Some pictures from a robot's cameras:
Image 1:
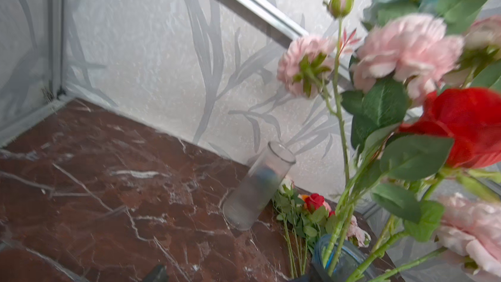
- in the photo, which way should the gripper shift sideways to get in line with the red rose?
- Right.
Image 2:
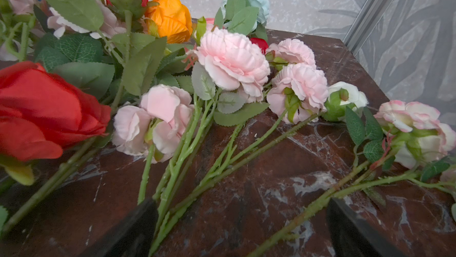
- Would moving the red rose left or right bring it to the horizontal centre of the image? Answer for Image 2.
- Right.
